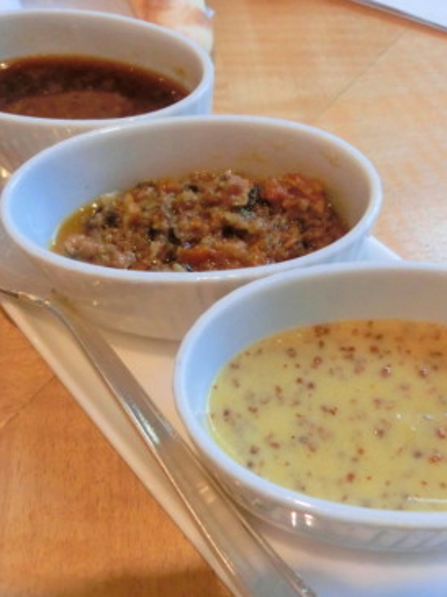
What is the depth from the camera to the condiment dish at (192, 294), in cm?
18.8
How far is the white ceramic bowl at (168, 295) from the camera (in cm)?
18.8
